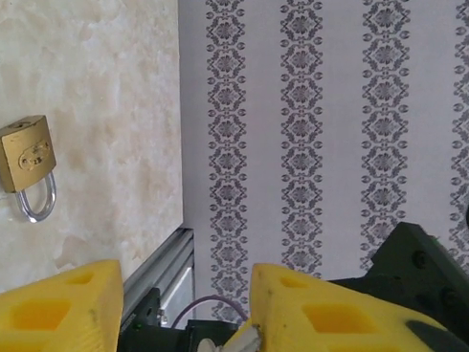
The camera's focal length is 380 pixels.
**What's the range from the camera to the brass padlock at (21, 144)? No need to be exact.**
10 in

